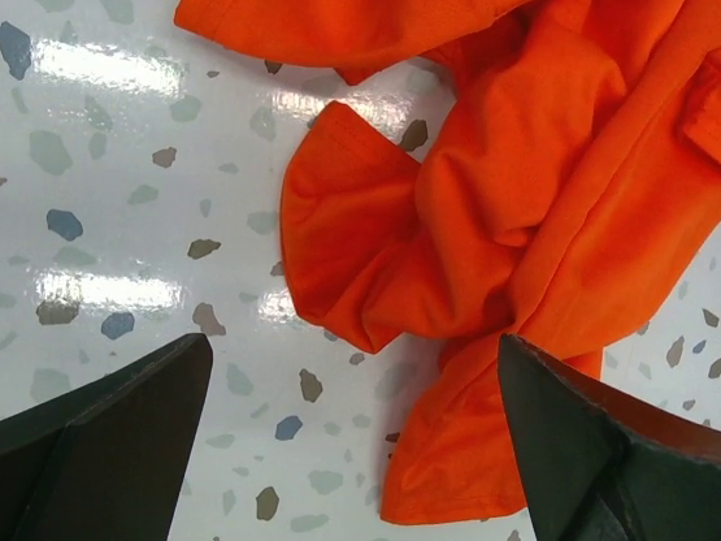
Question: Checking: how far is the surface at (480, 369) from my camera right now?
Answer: 8.8 inches.

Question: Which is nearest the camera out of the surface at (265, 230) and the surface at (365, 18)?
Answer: The surface at (365, 18).

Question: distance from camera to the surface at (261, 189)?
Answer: 9.6 inches.

